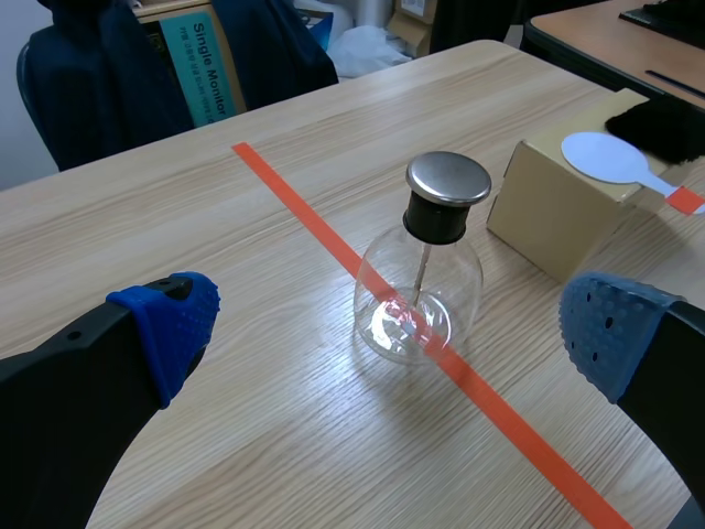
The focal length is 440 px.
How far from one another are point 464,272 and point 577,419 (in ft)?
0.476

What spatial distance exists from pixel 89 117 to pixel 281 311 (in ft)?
1.237

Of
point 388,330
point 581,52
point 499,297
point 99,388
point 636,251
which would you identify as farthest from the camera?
point 581,52

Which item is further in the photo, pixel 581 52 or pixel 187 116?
pixel 581 52

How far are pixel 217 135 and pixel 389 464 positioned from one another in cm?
42.6

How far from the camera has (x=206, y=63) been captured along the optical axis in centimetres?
56.7

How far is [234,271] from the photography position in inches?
15.39

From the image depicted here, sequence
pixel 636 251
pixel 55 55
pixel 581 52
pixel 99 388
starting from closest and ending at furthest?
1. pixel 99 388
2. pixel 636 251
3. pixel 55 55
4. pixel 581 52

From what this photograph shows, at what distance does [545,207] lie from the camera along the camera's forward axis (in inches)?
14.96

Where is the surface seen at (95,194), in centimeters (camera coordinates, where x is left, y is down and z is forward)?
(27.6, -8.4, 45.4)

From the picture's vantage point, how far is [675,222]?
18.31 inches

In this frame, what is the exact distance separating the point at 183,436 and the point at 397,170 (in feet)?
1.137

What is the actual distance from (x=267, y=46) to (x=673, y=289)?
569 millimetres

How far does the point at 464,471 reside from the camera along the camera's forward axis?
293mm

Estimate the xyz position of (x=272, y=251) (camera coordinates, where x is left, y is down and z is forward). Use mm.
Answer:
(79, -20, 408)

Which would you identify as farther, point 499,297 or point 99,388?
point 499,297

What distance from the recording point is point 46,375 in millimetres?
64

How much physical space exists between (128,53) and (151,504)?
49.8 cm

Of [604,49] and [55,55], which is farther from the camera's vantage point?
[604,49]

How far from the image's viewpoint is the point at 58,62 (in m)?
0.498

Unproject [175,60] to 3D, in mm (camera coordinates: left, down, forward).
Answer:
(229, -271, 545)

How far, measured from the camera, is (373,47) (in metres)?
2.025

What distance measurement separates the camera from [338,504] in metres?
0.277
